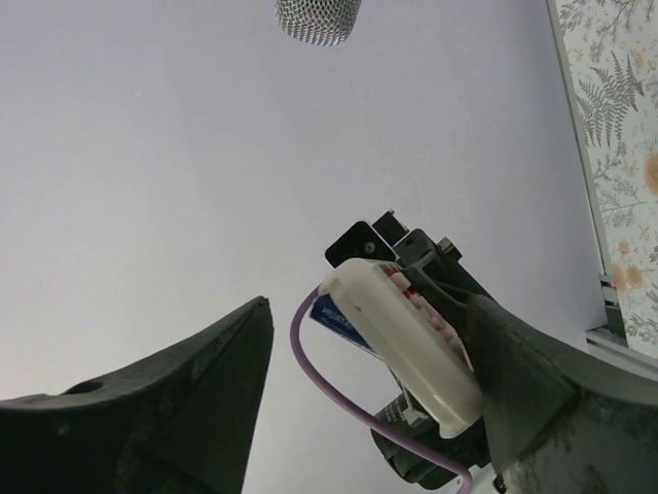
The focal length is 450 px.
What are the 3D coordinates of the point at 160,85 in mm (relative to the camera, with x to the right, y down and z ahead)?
(-238, -230, 662)

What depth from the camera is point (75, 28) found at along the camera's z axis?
2.153ft

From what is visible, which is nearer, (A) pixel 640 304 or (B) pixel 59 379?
(A) pixel 640 304

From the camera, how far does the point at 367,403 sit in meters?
0.675

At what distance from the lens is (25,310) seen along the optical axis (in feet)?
2.229

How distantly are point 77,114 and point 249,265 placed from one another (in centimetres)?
32.0

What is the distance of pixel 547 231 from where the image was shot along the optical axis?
663mm

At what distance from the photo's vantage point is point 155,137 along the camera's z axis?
2.183 ft

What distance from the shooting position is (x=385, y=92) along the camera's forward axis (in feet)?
2.162

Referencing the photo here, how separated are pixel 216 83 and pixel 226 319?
608 mm

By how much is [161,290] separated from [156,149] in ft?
0.670

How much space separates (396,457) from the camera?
0.991 ft

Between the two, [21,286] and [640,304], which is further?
[21,286]

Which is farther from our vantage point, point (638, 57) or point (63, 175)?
point (63, 175)

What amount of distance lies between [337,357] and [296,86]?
0.406 m

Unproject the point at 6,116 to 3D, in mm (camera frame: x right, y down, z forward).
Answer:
(-446, -181, 663)

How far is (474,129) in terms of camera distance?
65.9 centimetres

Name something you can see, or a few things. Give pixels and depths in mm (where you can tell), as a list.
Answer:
- blue-purple battery (339, 320)
- remote (407, 348): 108 mm
